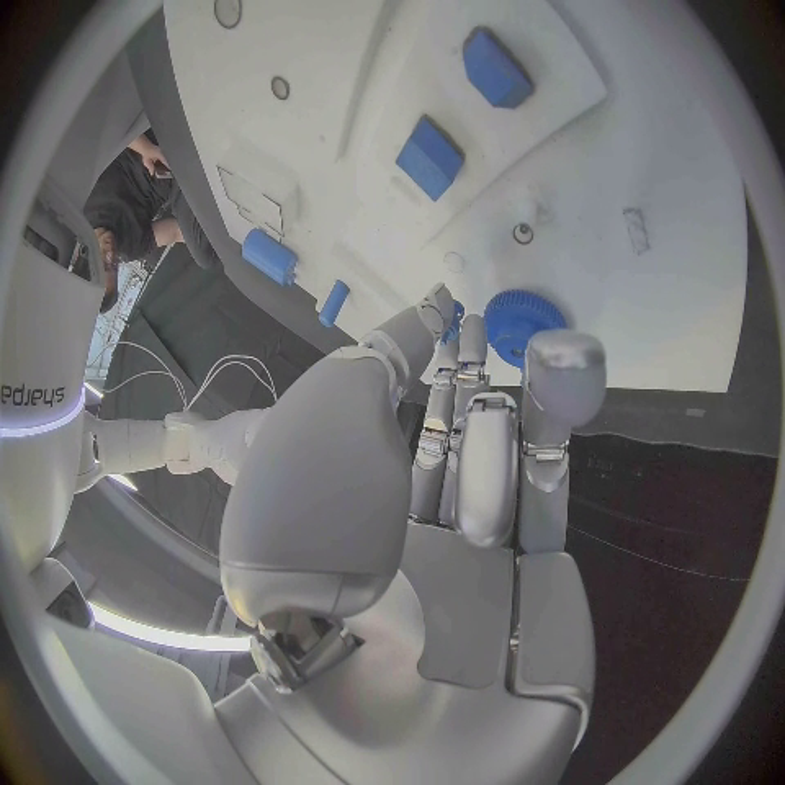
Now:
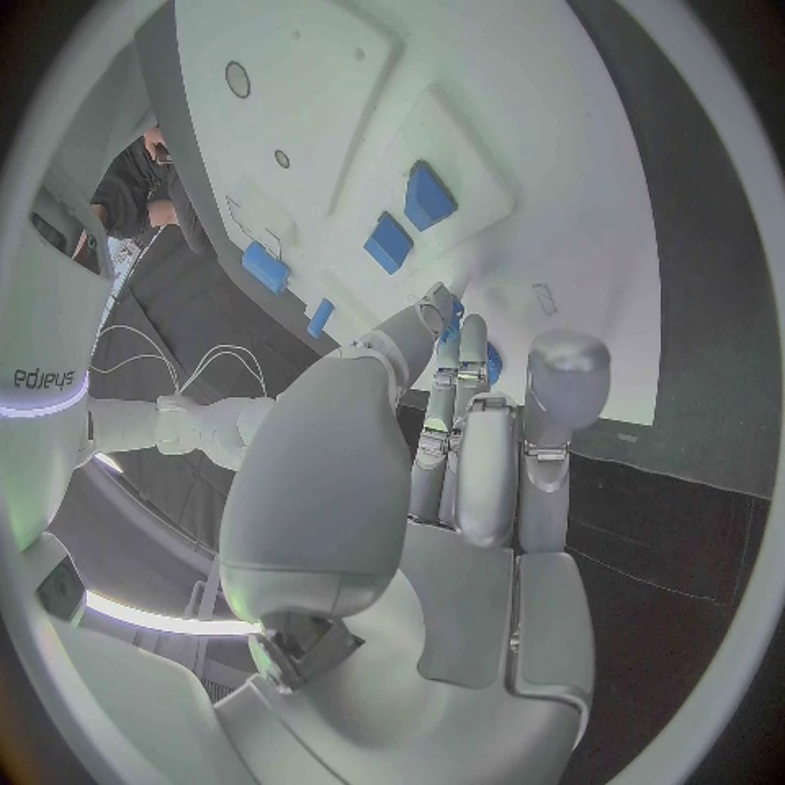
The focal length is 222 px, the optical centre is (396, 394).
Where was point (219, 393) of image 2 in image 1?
[233, 407]
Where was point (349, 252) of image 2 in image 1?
[368, 205]
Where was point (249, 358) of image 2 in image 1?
[260, 369]
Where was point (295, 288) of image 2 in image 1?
[303, 281]
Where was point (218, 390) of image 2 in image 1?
[232, 405]
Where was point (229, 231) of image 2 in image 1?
[227, 221]
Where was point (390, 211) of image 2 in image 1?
[430, 113]
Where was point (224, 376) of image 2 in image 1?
[238, 391]
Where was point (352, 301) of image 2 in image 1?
[372, 276]
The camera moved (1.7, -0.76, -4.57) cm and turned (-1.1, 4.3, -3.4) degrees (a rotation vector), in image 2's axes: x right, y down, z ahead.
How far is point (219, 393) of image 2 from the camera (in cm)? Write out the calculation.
In image 1: (233, 407)
Lens distortion: too large to triangulate
Depth by eye ≈ 103.1 cm
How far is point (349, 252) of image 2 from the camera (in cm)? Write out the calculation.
In image 1: (368, 205)
Lens distortion: too large to triangulate
Depth by eye ≈ 16.2 cm
